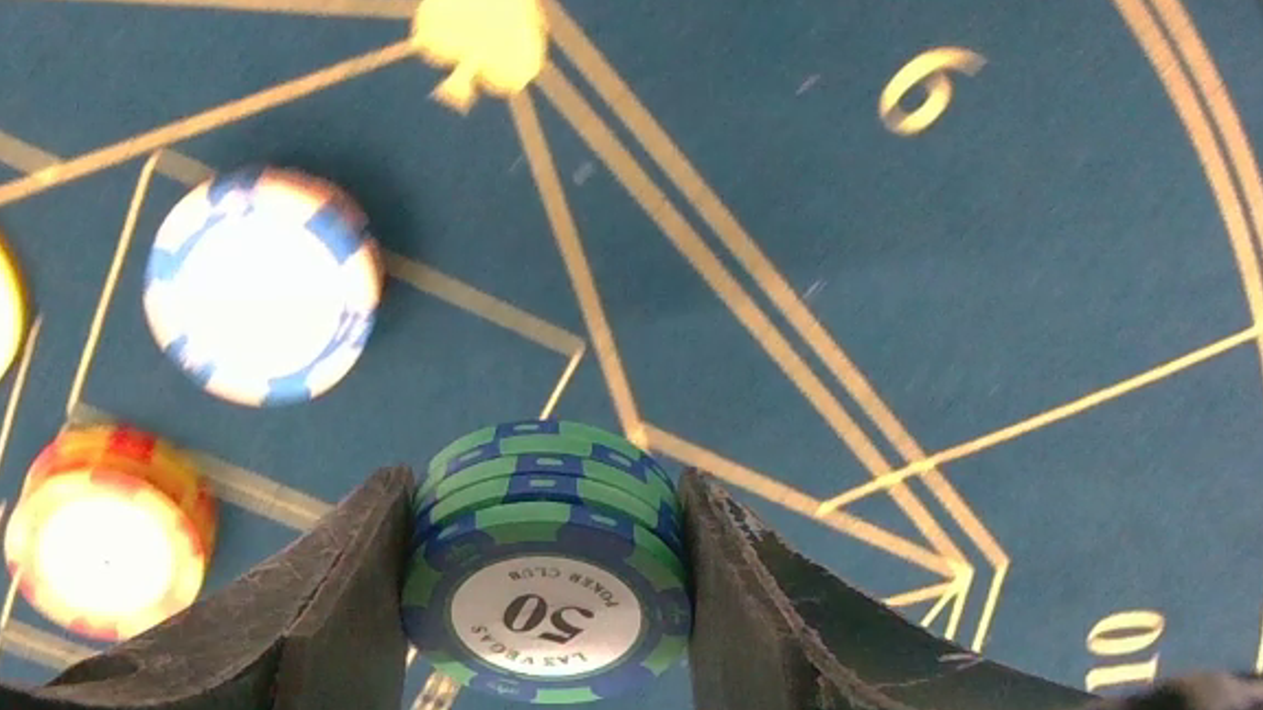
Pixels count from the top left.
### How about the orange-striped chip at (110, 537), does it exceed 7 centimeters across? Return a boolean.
false

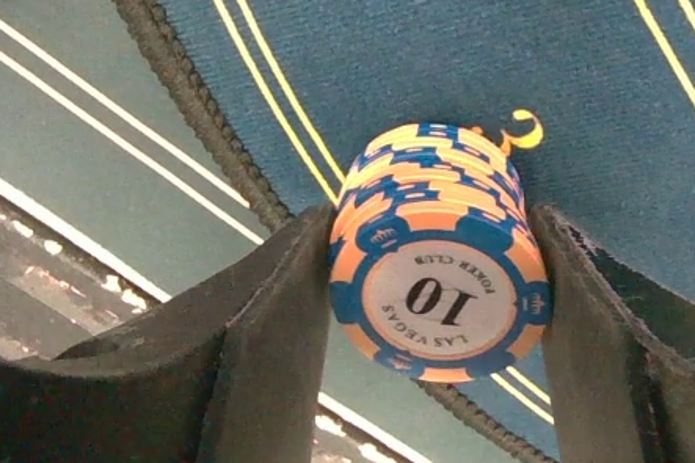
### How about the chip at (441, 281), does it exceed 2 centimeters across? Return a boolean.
true

